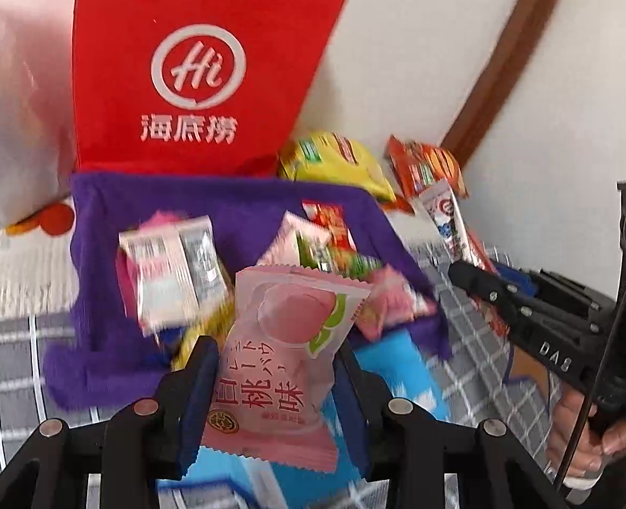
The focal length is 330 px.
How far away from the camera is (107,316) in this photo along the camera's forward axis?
203 millimetres

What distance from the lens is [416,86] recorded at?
519 mm

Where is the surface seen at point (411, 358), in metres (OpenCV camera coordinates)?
(0.081, 0.083, 0.247)

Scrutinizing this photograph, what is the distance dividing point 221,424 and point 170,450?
39mm

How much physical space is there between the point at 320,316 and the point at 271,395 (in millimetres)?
30

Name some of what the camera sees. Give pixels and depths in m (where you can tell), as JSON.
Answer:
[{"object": "purple cloth", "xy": [225, 206], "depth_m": 0.343}, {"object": "pink peach-flavour snack packet", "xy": [283, 360], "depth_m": 0.097}, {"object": "blue packet", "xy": [389, 371]}]

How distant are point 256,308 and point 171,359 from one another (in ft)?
0.387

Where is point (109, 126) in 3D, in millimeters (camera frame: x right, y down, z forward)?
(-184, -121, 243)

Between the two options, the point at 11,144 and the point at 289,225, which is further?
the point at 289,225

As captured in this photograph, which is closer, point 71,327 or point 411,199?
point 71,327

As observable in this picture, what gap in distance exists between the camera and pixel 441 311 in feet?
1.062

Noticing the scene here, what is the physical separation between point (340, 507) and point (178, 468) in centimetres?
21.4

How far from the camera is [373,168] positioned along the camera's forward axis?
485mm

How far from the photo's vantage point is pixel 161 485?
0.163 metres

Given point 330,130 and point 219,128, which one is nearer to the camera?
point 219,128

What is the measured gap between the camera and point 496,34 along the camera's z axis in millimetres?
475

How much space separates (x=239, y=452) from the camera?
93 millimetres

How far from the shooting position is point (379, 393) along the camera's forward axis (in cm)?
8.2
